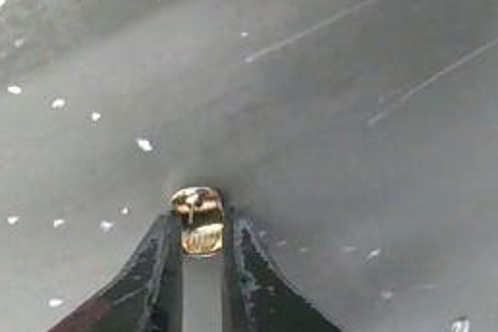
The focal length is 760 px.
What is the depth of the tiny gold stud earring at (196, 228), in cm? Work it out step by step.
Physical span ≈ 1.4 cm
Opposite edges: (196, 188), (196, 255)
Span in the image = 255 − 188 = 67 px
Distance from the camera = focal length × physical span / span in the image = 760 × 1.4 / 67 = 15.9 cm
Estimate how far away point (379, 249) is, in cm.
15.8
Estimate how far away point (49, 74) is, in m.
0.14
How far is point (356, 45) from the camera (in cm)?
14.6
